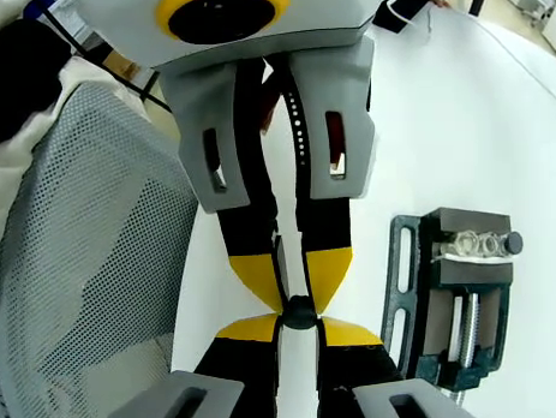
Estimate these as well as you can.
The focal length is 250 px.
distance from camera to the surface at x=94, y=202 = 182 millimetres
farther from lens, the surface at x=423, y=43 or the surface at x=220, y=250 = the surface at x=423, y=43
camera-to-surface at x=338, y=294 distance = 202 millimetres
